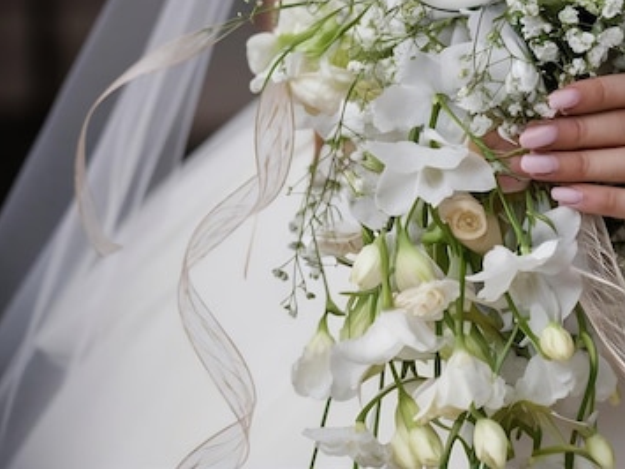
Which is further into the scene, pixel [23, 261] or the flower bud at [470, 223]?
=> The more distant is pixel [23, 261].
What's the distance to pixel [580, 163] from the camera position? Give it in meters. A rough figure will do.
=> The depth is 0.85m.
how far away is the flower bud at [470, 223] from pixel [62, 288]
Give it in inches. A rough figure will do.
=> 16in
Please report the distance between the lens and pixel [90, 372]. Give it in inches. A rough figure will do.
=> Depth: 42in.
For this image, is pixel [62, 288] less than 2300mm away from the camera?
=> yes
